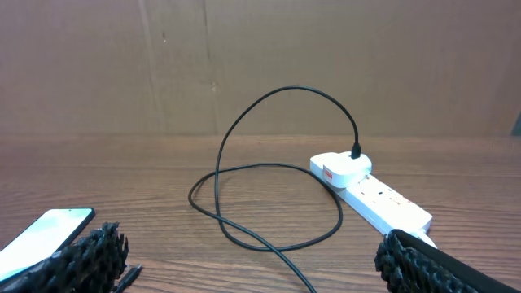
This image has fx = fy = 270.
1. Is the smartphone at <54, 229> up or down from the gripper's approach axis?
Shift down.
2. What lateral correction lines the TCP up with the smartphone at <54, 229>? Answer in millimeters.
It comes to 282 mm to the left.
